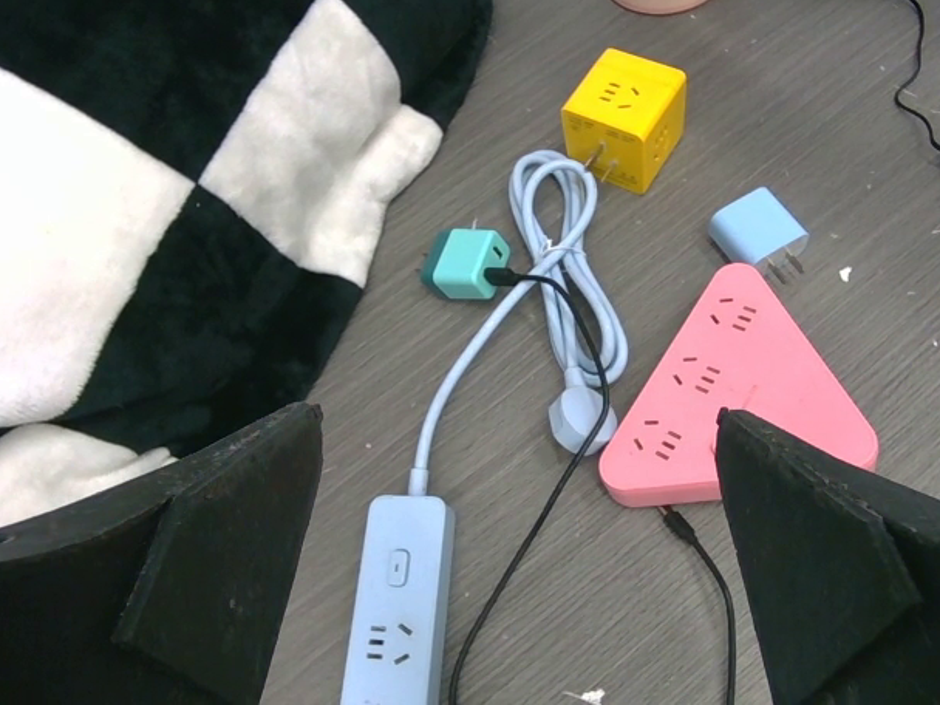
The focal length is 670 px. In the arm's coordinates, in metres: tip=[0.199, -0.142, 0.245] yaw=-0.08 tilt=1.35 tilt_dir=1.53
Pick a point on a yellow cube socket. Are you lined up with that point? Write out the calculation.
Yellow cube socket: pixel (622, 113)
Spot straight below the gripper: (596, 569)
Offset right in the image ≈ 0.033 m
Offset up in the image ≈ 0.256 m
Image right, in the arm's axes = (cos(yaw), sin(yaw)) = (cos(-0.08), sin(-0.08)) = (0.997, -0.080)
Image up, in the arm's axes = (-sin(yaw), cos(yaw)) = (0.080, 0.997)
Move = offset right * image right + offset up * image up = 0.033 * (0.997, -0.080) + 0.256 * (0.080, 0.997) = (0.053, 0.253) m
Target = tip + move = (0.199, -0.142) + (0.053, 0.253) = (0.252, 0.111) m
Length of the move = sqrt(0.053^2 + 0.253^2) = 0.258 m
Lined up (within 0.02 m)? 0.258 >= 0.02, so no
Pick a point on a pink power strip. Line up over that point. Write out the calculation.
Pink power strip: pixel (739, 364)
Spot straight below the gripper: (596, 569)
Offset right in the image ≈ 0.083 m
Offset up in the image ≈ 0.097 m
Image right, in the arm's axes = (cos(yaw), sin(yaw)) = (cos(-0.08), sin(-0.08)) = (0.997, -0.080)
Image up, in the arm's axes = (-sin(yaw), cos(yaw)) = (0.080, 0.997)
Move = offset right * image right + offset up * image up = 0.083 * (0.997, -0.080) + 0.097 * (0.080, 0.997) = (0.091, 0.090) m
Target = tip + move = (0.199, -0.142) + (0.091, 0.090) = (0.290, -0.052) m
Length of the move = sqrt(0.091^2 + 0.090^2) = 0.128 m
Already lined up (within 0.02 m)? 0.128 >= 0.02, so no
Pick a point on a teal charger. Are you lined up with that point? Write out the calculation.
Teal charger: pixel (472, 249)
Spot straight below the gripper: (596, 569)
Offset right in the image ≈ -0.065 m
Offset up in the image ≈ 0.186 m
Image right, in the arm's axes = (cos(yaw), sin(yaw)) = (cos(-0.08), sin(-0.08)) = (0.997, -0.080)
Image up, in the arm's axes = (-sin(yaw), cos(yaw)) = (0.080, 0.997)
Move = offset right * image right + offset up * image up = -0.065 * (0.997, -0.080) + 0.186 * (0.080, 0.997) = (-0.050, 0.191) m
Target = tip + move = (0.199, -0.142) + (-0.050, 0.191) = (0.149, 0.049) m
Length of the move = sqrt((-0.050)^2 + 0.191^2) = 0.197 m
Lined up (within 0.02 m)? 0.197 >= 0.02, so no
